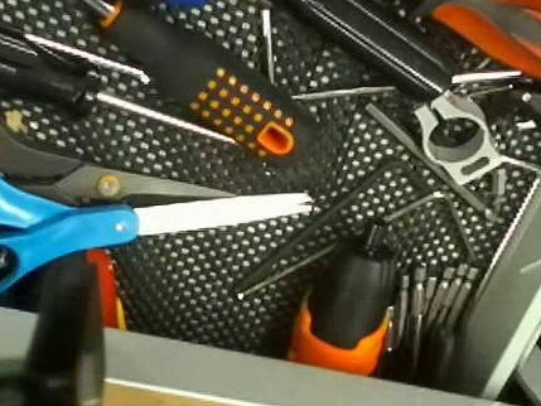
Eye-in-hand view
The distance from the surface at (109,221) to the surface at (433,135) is 176mm.
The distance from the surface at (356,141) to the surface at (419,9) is 77mm.
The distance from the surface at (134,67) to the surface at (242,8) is 60mm.
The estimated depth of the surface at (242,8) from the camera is 457mm.
